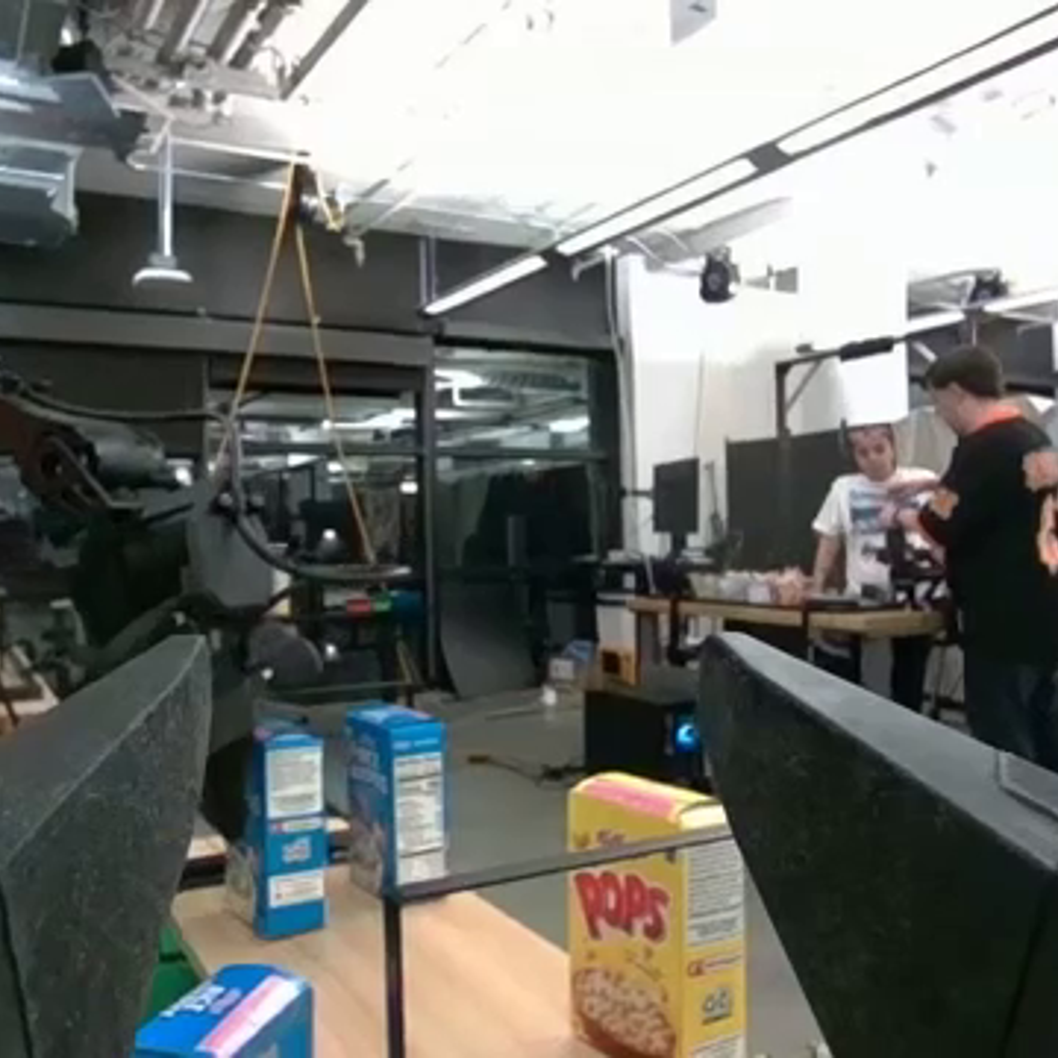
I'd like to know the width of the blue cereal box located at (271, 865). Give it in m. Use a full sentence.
To grasp the blue cereal box located at (271, 865), the gripper must open about 0.052 meters.

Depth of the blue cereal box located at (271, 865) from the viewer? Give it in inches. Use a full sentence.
From the viewpoint of this photo, the blue cereal box located at (271, 865) is 24.3 inches away.

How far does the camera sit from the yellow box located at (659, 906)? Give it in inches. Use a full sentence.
The yellow box located at (659, 906) is at a depth of 16.9 inches.

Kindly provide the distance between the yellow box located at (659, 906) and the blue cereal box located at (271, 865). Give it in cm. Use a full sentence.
The Euclidean distance from the yellow box located at (659, 906) to the blue cereal box located at (271, 865) measures 27.7 centimeters.

